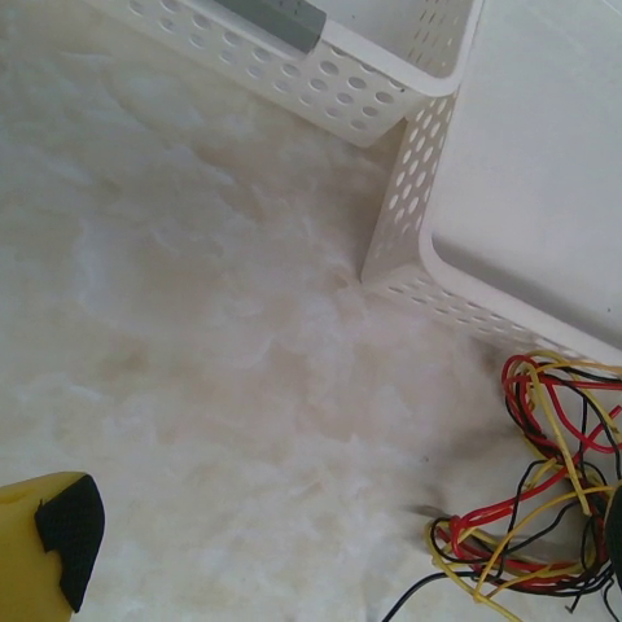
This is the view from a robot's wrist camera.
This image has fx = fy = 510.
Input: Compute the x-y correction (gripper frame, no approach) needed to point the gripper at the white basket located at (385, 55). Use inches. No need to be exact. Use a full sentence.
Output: To line the gripper up with the white basket located at (385, 55), it should move 1 inch to the right and 3 inches up.
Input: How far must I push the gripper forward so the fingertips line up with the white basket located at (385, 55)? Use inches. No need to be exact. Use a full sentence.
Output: The fingertips would draw even with the white basket located at (385, 55) after a forward move of 7 inches.
